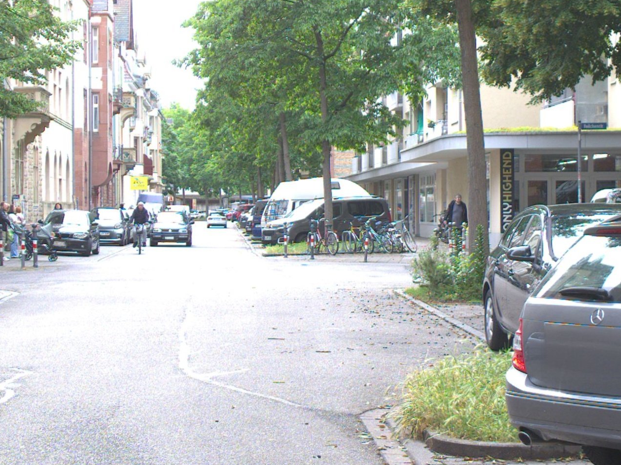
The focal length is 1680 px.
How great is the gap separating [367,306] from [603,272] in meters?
15.8

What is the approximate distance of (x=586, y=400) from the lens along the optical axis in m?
8.11

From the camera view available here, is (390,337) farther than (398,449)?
Yes

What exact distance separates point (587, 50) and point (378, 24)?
1561 cm

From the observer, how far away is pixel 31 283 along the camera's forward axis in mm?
32192

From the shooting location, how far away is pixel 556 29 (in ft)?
113

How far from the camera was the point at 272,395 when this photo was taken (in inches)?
520

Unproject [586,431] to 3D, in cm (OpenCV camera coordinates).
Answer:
(131, 94, 800)

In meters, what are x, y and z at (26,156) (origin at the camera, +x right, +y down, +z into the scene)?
(-9.31, -2.46, 54.69)

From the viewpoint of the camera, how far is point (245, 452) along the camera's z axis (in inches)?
409

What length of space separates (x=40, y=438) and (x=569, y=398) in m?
4.07

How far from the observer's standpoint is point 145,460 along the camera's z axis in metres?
9.85

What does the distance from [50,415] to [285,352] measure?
497 centimetres

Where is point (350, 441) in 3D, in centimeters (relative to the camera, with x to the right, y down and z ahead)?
(25, 131, 1059)

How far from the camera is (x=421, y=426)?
1060cm

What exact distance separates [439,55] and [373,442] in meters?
41.9

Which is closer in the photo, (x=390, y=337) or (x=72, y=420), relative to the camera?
(x=72, y=420)

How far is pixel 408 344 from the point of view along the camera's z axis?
17785mm

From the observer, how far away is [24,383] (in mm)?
14237

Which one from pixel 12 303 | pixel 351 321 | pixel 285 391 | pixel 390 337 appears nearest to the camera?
pixel 285 391

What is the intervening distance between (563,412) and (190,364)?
7.90 m

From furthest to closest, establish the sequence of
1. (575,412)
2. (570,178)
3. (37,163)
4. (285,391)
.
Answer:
1. (37,163)
2. (570,178)
3. (285,391)
4. (575,412)
